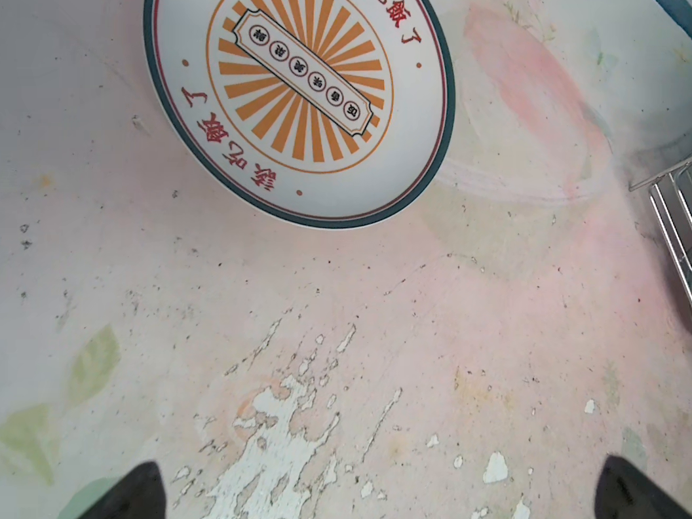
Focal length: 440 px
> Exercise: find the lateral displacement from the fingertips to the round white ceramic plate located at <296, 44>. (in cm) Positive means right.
-4.5
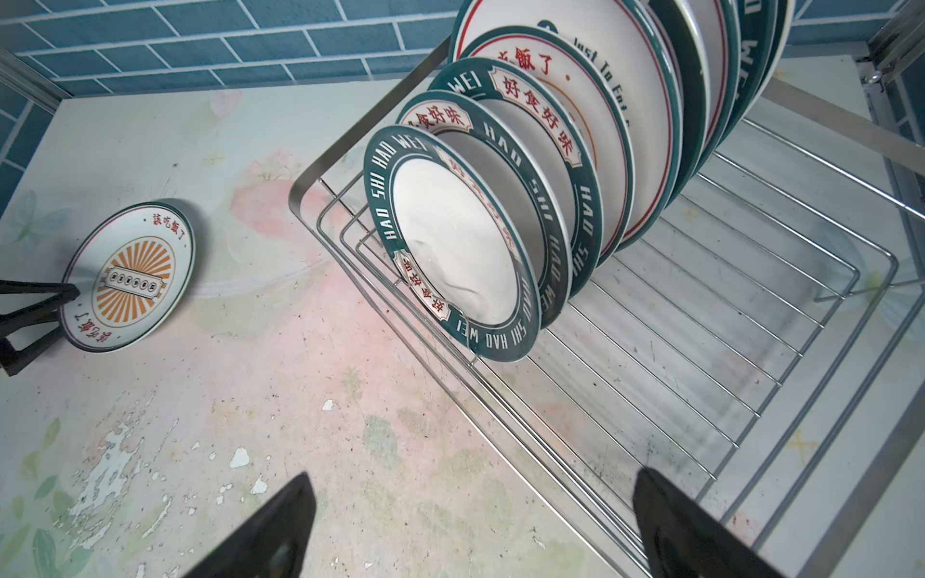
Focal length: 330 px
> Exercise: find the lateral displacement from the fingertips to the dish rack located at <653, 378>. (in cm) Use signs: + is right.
+17.1
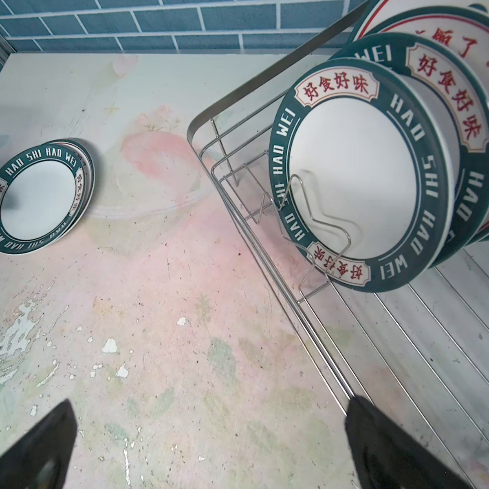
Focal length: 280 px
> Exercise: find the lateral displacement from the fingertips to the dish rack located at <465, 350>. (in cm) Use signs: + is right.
+25.4
